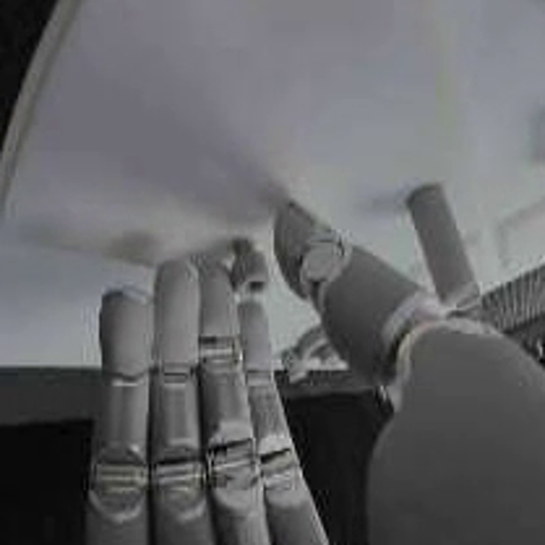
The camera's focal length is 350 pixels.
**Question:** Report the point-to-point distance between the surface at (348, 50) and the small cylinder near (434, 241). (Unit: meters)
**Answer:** About 0.067 m apart.

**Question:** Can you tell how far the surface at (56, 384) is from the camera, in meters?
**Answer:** Around 0.214 m.

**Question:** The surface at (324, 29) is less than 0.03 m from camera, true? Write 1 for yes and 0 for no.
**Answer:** 0

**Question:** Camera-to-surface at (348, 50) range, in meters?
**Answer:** Estimated at 0.082 m.

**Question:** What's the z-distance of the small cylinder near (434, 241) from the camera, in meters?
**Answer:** 0.121 m, roughly.

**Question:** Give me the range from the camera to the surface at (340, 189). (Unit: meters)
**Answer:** The surface at (340, 189) sits about 0.125 m away.

